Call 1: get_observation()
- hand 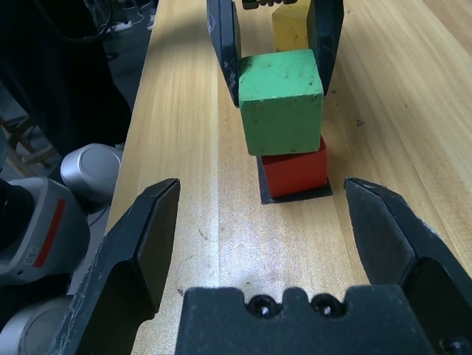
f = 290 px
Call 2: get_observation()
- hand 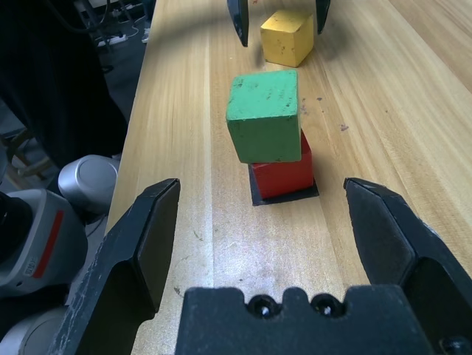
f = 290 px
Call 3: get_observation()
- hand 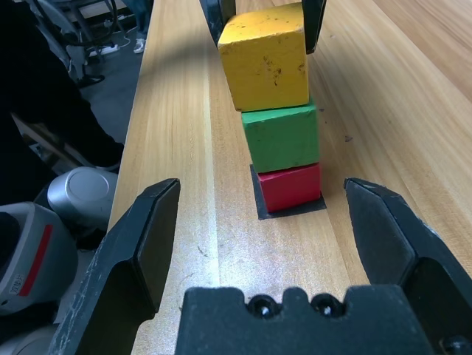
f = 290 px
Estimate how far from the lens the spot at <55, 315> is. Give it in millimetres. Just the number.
371

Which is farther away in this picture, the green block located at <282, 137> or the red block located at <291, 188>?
red block

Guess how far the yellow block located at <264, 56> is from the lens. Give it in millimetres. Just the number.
139

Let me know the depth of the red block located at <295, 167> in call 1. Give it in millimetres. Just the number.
187

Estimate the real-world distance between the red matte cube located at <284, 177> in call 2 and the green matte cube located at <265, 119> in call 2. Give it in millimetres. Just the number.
56

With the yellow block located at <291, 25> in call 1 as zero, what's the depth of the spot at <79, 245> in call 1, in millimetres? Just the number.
125

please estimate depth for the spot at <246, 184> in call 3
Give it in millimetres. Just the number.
237

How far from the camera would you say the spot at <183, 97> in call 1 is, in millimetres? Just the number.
301

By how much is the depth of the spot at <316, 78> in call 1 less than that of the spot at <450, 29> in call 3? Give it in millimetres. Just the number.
161

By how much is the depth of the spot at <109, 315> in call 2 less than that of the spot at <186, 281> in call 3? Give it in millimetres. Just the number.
124

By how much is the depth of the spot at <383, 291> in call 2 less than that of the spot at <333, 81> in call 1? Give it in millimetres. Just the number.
207

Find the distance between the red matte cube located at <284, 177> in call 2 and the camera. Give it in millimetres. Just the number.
205

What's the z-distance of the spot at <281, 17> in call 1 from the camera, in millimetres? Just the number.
277

